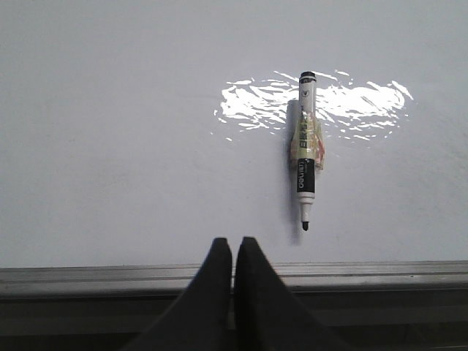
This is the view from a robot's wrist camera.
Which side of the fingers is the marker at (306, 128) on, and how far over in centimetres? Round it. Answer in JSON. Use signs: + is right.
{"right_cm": 6}

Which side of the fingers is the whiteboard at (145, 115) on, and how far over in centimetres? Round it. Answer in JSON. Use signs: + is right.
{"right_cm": -8}

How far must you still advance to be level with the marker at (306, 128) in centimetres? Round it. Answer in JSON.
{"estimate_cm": 20}

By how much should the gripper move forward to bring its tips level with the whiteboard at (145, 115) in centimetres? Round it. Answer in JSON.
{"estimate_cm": 22}

